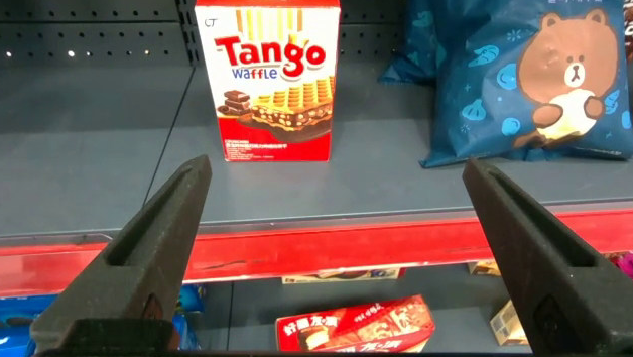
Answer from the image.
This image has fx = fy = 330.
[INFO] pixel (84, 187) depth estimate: 28.5 centimetres.
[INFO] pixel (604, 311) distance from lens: 6.5 centimetres.
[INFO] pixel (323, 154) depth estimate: 30.8 centimetres.
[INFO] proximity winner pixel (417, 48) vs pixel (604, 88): Pixel (604, 88).
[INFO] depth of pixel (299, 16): 22.3 centimetres.
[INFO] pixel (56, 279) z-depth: 25.3 centimetres.
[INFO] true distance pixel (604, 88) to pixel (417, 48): 19.0 centimetres.
